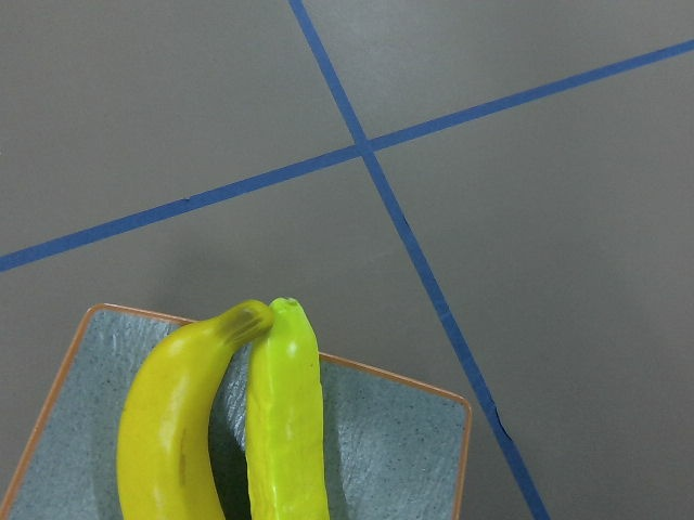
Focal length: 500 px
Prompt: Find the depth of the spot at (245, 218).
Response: 35.0cm

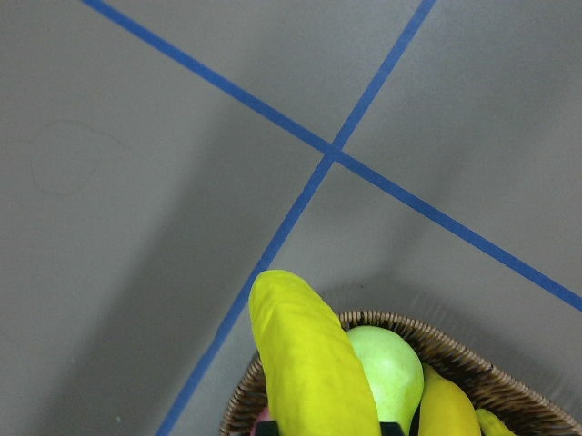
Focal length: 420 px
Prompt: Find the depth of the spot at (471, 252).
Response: 35.7cm

